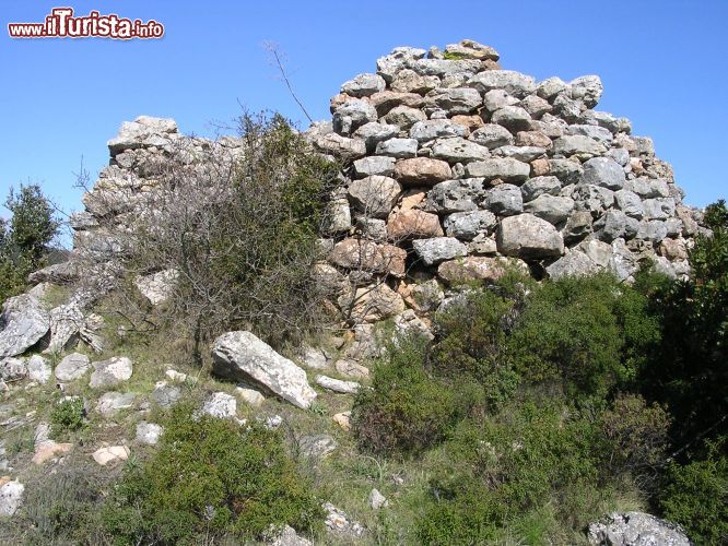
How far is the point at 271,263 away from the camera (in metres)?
9.02

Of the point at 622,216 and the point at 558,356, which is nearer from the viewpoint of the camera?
the point at 558,356

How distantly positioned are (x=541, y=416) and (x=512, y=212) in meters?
3.77

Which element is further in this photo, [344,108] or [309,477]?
[344,108]

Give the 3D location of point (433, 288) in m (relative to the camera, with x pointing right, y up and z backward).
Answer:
(0.98, -0.22, -9.23)

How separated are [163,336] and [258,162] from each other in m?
2.94

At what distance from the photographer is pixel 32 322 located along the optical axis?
337 inches

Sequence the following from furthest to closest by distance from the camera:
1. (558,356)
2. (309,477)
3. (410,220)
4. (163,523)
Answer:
(410,220) → (558,356) → (309,477) → (163,523)

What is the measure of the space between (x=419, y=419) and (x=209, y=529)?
2.46 m

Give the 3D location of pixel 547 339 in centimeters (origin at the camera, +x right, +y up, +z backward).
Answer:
(216, -78, -771)

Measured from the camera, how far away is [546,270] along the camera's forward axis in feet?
31.4

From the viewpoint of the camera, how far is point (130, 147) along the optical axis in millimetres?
11516

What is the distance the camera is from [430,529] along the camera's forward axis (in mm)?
5574

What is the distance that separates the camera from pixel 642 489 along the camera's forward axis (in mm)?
6566

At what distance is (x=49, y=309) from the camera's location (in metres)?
9.35

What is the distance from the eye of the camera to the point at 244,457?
556cm

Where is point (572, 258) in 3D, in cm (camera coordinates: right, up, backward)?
(302, 21, -946)

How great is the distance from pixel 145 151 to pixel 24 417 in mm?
5489

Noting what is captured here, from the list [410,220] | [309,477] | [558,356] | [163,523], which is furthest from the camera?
[410,220]

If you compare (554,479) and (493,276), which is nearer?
(554,479)

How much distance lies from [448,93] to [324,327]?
15.4ft

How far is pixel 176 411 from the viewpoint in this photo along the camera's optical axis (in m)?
5.96

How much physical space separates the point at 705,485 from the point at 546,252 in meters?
4.21
